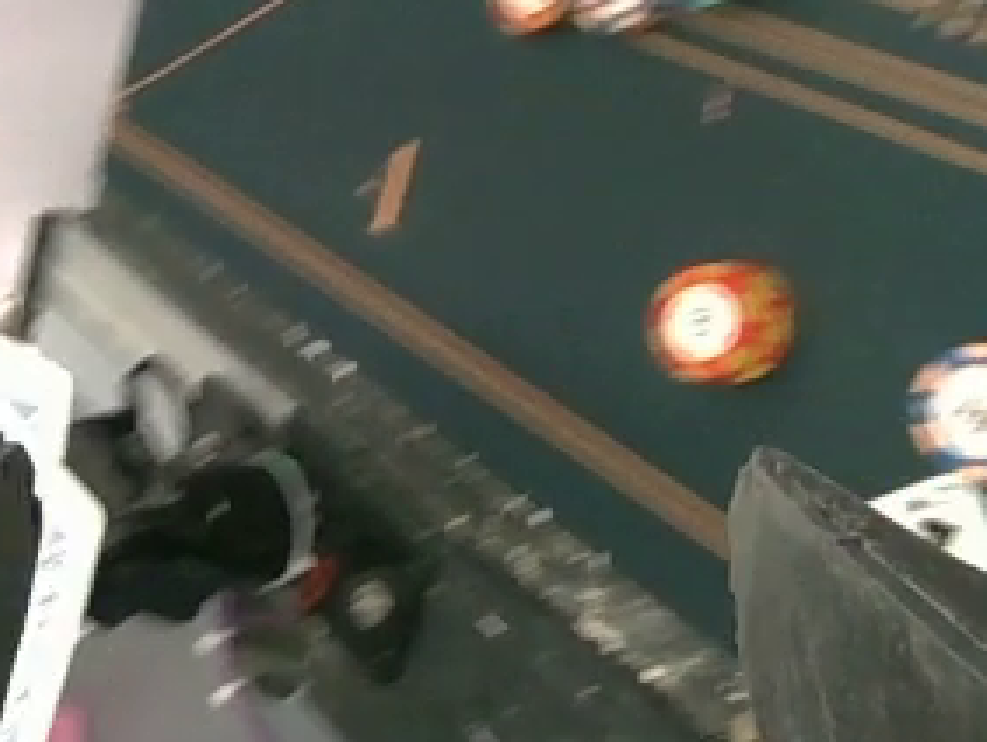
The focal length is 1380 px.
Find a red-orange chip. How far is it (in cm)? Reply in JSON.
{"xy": [719, 323], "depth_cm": 47.2}
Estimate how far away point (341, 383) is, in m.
0.66
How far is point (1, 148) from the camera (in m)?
0.84
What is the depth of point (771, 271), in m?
0.48
